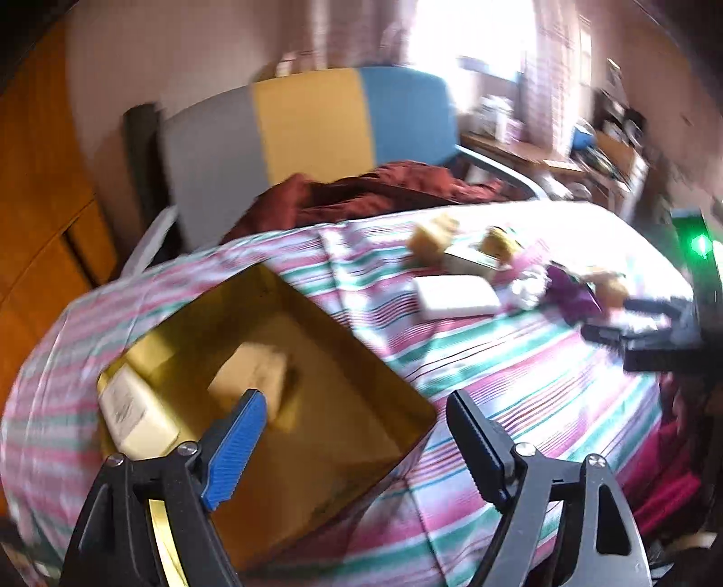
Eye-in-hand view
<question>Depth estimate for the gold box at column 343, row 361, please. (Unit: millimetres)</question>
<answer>273 mm</answer>
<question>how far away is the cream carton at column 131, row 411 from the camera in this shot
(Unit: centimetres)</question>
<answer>19.2 cm</answer>
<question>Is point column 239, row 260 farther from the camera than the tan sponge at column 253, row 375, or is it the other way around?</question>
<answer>point column 239, row 260</answer>
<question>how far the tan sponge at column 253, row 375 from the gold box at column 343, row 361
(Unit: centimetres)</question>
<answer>8.8 cm</answer>
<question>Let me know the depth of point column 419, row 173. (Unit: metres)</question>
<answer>0.597 m</answer>
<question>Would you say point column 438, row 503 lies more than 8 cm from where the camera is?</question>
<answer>yes</answer>
